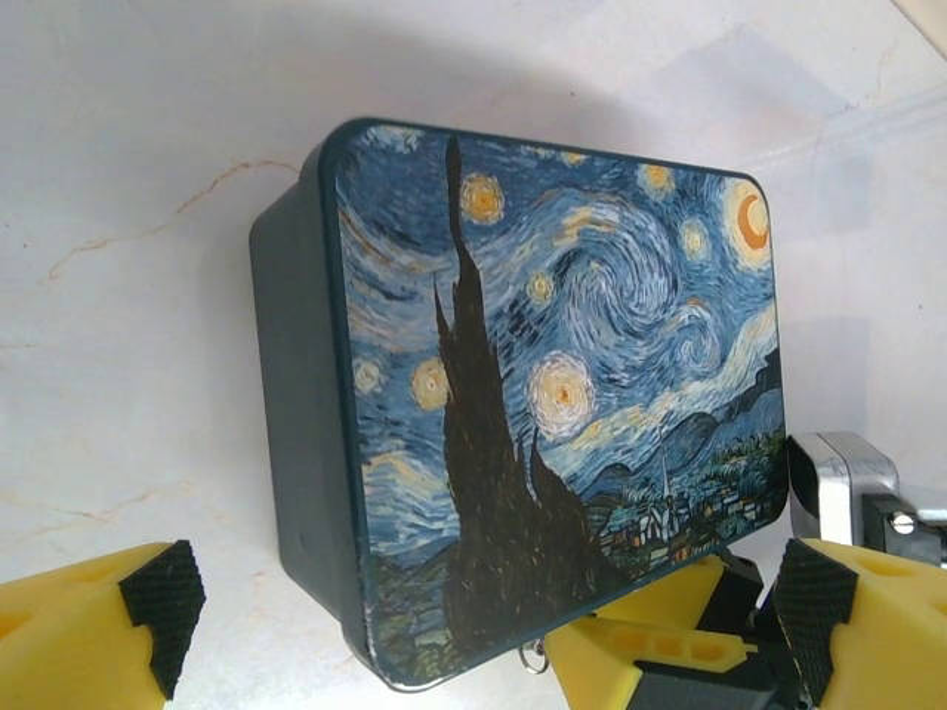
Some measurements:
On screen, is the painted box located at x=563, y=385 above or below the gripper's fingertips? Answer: above
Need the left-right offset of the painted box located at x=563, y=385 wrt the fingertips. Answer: 22 millimetres right
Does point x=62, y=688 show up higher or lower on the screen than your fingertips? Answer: lower
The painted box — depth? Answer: 156 millimetres
